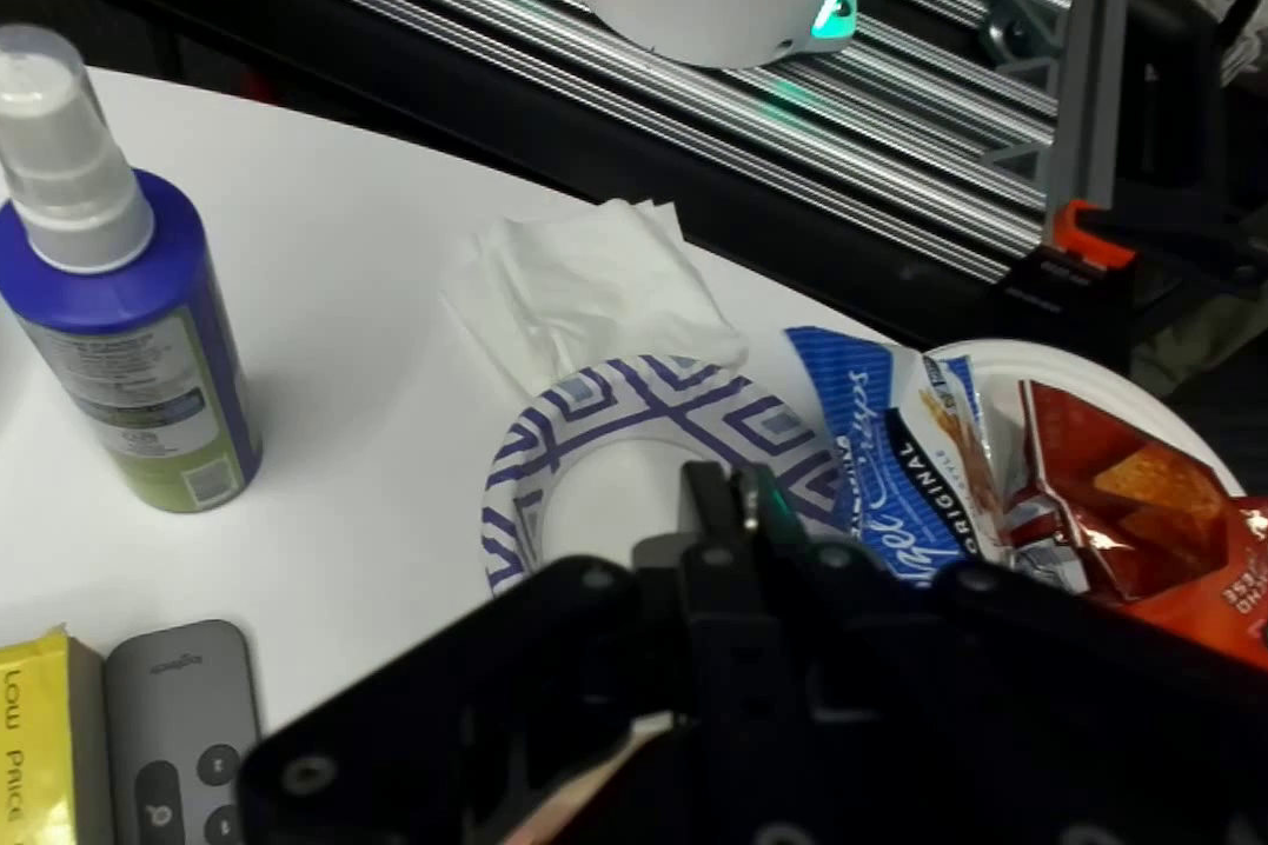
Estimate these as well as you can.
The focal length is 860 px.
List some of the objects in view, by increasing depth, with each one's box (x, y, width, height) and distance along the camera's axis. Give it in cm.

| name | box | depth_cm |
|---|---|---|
| gray remote control | [104, 620, 155, 225] | 29.0 |
| blue chip bag | [788, 327, 222, 259] | 30.0 |
| patterned paper plate | [482, 355, 355, 238] | 37.1 |
| white napkin | [444, 200, 302, 197] | 38.8 |

